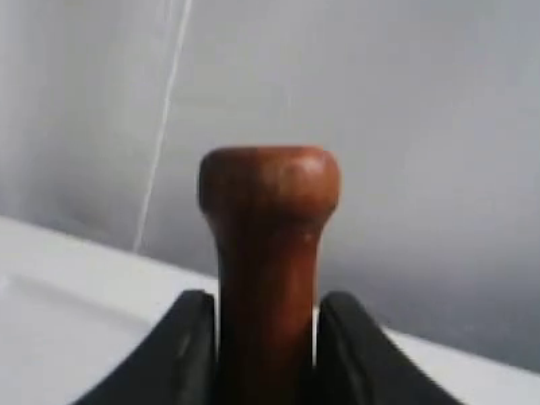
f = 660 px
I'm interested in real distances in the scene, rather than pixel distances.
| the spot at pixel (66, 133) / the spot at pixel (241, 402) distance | 67 centimetres |
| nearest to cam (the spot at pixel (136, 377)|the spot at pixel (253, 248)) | the spot at pixel (136, 377) |
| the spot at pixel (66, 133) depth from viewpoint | 73 centimetres |
